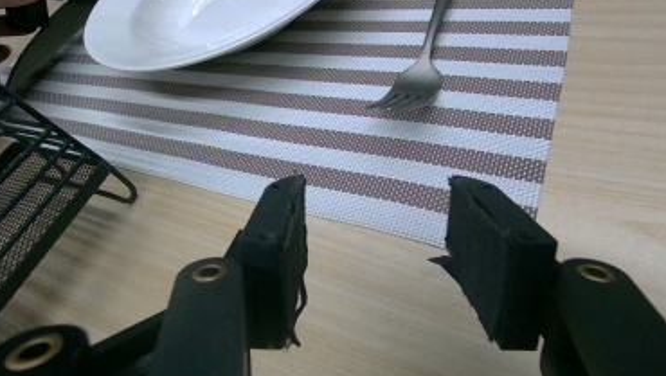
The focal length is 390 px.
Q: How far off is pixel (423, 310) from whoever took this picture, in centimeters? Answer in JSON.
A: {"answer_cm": 14.0}
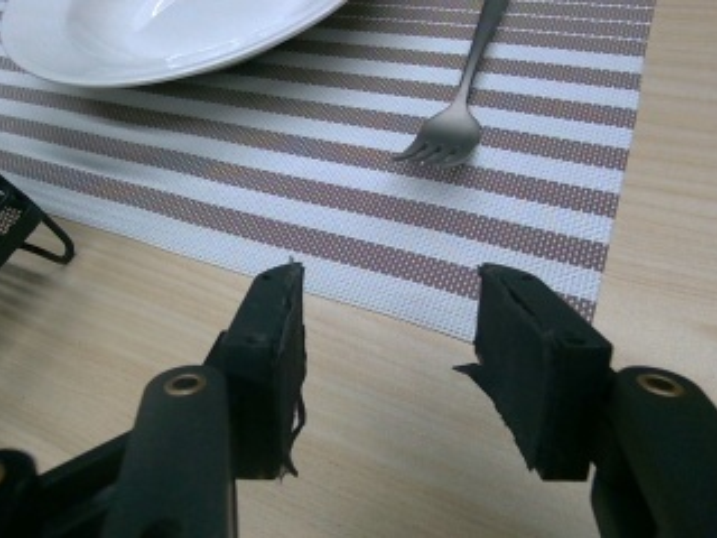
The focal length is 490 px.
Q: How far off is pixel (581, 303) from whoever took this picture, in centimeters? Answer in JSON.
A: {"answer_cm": 15.3}
